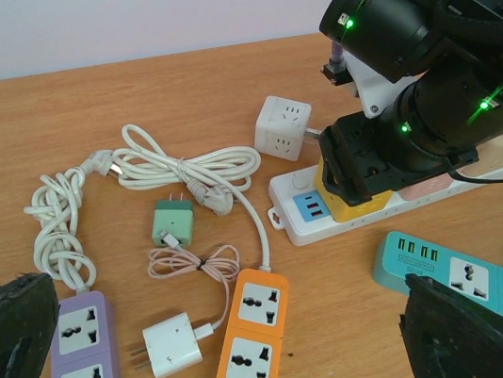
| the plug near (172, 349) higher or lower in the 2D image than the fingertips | lower |
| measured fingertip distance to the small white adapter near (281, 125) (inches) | 13.8 |
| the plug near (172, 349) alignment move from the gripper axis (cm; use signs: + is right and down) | -4.8, 20.7 |
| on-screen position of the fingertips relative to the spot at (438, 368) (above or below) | above |
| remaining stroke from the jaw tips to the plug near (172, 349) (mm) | 142 |
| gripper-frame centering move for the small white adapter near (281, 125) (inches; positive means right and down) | 2.3, 3.0 |
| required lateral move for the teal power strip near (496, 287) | right |
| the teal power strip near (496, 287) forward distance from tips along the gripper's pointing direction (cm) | 18.7 |
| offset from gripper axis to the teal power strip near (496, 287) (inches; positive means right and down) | 9.8, 7.0 |
